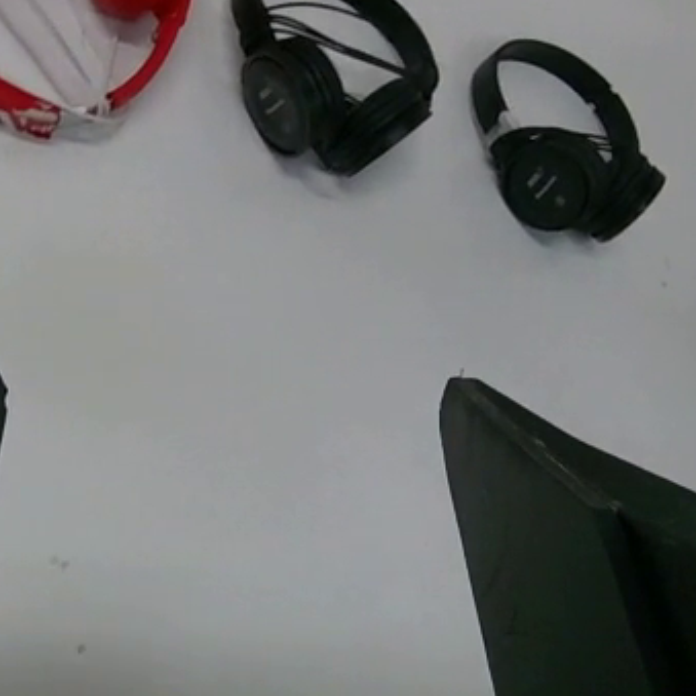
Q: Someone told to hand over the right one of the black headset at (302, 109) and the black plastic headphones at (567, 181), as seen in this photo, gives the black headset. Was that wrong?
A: Yes.
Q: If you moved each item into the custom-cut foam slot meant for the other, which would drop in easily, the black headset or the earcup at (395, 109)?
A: The earcup.
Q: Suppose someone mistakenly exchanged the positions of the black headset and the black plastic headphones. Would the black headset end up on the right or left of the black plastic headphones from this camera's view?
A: Right.
